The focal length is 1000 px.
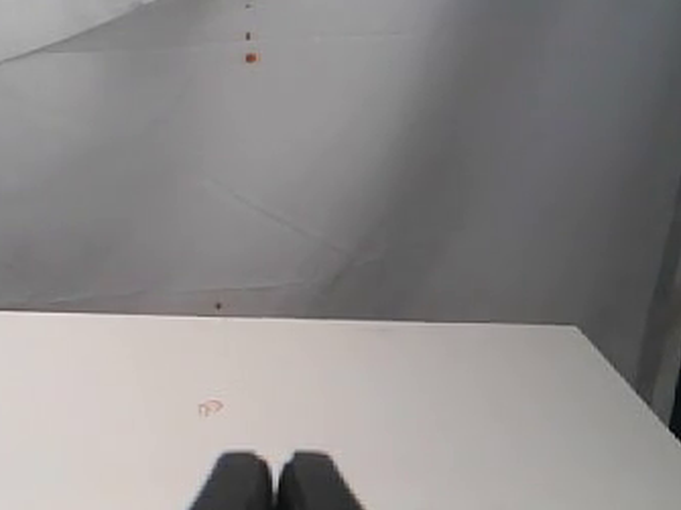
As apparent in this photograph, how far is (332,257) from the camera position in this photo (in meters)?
1.01

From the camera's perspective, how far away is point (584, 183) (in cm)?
103.3

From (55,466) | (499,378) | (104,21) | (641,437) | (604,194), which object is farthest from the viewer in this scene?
(604,194)

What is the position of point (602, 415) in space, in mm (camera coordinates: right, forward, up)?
(163, 641, -101)

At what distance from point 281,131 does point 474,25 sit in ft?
0.67

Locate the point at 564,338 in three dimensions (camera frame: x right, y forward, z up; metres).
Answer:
(0.163, 0.751, -0.062)

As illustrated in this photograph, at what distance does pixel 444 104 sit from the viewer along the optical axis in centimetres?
98.4

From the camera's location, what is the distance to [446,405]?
630 mm

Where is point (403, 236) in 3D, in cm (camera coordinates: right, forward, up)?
(6.3, 102.1, 1.8)

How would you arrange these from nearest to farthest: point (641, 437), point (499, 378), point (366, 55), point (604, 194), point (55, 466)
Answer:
point (55, 466) < point (641, 437) < point (499, 378) < point (366, 55) < point (604, 194)

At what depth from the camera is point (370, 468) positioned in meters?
0.55

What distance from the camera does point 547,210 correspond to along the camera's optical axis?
1.04 meters

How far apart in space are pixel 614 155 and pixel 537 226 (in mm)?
100

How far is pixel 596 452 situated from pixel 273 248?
1.556 feet

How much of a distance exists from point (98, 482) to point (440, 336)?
0.30 meters

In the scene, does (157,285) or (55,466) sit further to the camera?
(157,285)

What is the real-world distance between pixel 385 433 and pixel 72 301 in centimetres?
49.8

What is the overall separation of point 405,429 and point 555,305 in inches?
20.47

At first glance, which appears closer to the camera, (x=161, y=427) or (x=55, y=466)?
(x=55, y=466)

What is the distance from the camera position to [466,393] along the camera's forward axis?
2.127ft

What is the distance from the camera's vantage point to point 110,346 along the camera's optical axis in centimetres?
65.3

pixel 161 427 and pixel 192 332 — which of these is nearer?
pixel 161 427

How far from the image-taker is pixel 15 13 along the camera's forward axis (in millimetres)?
879
